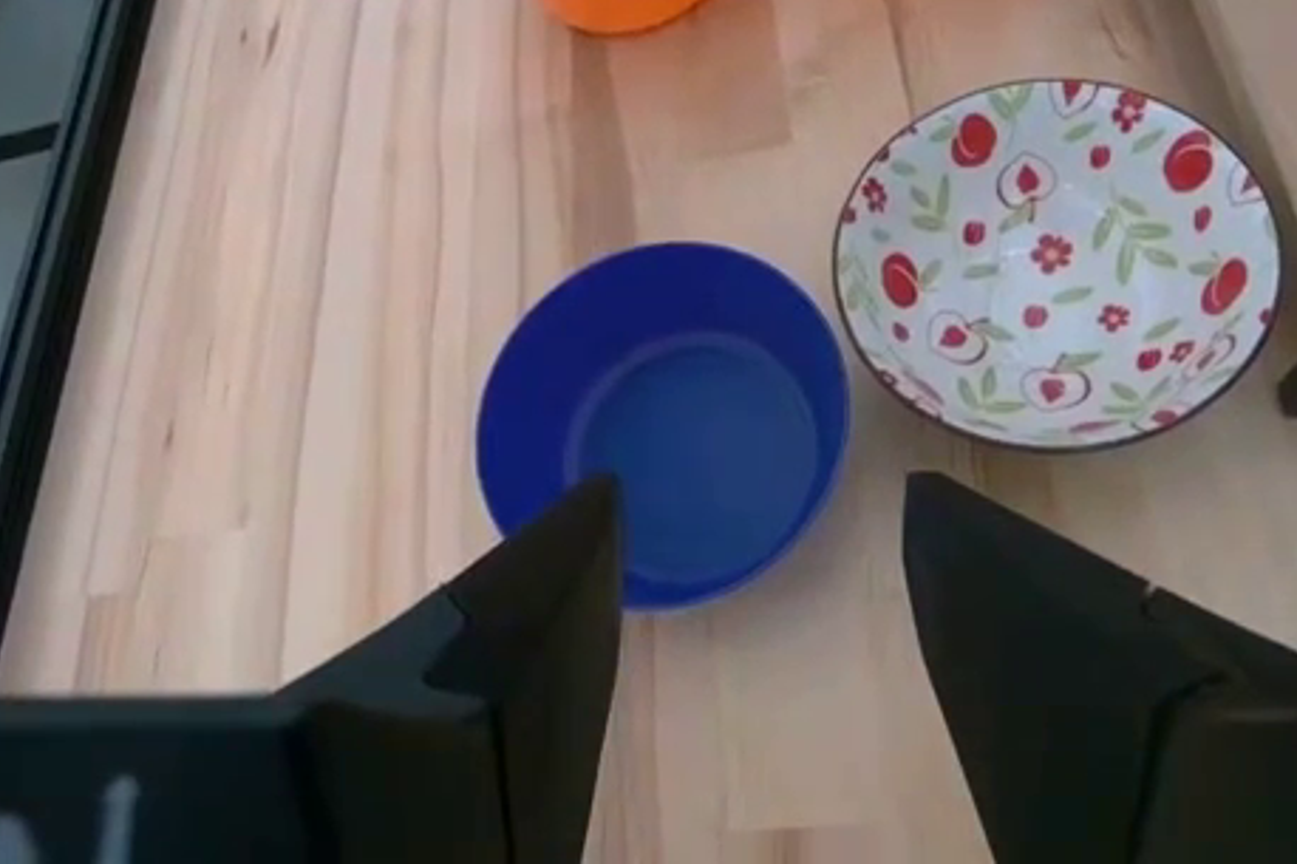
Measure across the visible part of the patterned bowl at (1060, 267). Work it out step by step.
True size ≈ 11.8 cm
Opposite edges: (836, 264), (1278, 264)
Apparent size = 1278 − 836 = 442 px
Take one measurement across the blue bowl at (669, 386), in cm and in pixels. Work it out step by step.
True size ≈ 11.5 cm
Opposite edges: (517, 330), (818, 505)
Apparent size = √((818 − 517)² + (505 − 330)²) = 348 px
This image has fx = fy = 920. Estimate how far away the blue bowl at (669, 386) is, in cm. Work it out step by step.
Distance from the camera = focal length × true size ÷ apparent size = 920 × 11.5 ÷ 348 = 30.4 cm
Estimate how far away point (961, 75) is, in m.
0.35
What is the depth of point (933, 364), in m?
0.29
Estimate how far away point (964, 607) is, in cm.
8.9
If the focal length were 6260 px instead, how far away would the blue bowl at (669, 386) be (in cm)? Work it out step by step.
Distance from the camera = focal length × true size ÷ apparent size = 6260 × 11.5 ÷ 348 = 206.9 cm
